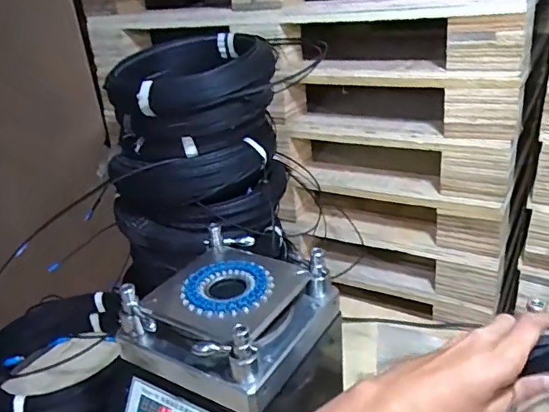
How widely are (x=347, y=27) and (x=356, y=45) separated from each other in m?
0.042

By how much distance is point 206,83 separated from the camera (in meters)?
0.906

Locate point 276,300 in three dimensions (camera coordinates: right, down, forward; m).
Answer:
(0.002, 0.118, 0.637)

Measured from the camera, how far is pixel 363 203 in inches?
46.42

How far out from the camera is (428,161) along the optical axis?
1004 millimetres

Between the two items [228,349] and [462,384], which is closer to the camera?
[462,384]

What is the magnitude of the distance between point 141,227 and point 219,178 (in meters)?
0.172

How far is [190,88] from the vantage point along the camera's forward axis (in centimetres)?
89.2

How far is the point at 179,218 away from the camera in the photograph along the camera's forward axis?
93.0 centimetres

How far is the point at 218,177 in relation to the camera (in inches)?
36.21

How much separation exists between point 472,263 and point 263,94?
53.8 cm

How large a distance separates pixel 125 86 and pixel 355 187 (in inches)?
20.48

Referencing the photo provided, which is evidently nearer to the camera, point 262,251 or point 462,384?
point 462,384

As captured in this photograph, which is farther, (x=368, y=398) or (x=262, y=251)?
(x=262, y=251)

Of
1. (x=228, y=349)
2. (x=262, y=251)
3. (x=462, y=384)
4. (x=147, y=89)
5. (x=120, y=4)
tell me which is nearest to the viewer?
(x=462, y=384)

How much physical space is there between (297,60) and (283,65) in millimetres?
57

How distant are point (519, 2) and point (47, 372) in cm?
101.3

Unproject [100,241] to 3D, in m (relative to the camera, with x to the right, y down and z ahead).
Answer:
(-0.516, 0.104, 1.513)

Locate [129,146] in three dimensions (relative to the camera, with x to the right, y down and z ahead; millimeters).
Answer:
(-267, -109, 944)

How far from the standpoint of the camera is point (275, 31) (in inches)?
40.77

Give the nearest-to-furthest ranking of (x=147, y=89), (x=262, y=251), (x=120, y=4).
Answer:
1. (x=147, y=89)
2. (x=262, y=251)
3. (x=120, y=4)

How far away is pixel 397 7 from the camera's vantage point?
0.891 meters

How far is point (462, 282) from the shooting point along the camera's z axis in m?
1.061
